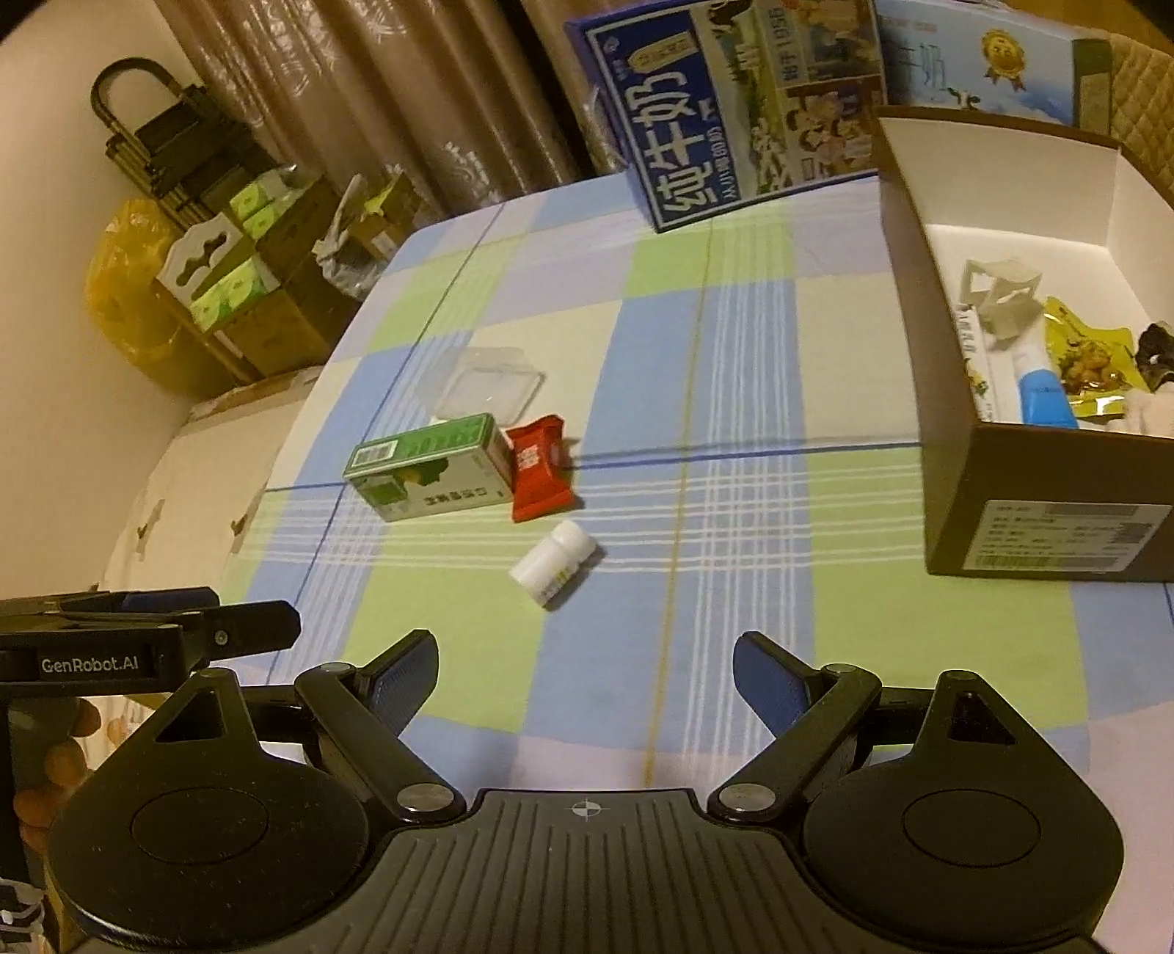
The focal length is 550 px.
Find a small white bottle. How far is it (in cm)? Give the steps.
Pixel: (548, 568)
Edge pixels: (526, 589), (584, 531)
Size in pixels = √((584 - 526)² + (589 - 531)²) = 82 px
True size ≈ 4.6 cm
Distance = focal length × true size / size in pixels = 550 × 4.6 / 82 = 30.9 cm
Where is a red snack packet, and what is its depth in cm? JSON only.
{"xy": [544, 492], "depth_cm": 34.6}
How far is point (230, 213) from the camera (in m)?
1.171
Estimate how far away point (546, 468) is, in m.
0.343
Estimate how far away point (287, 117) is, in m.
1.285
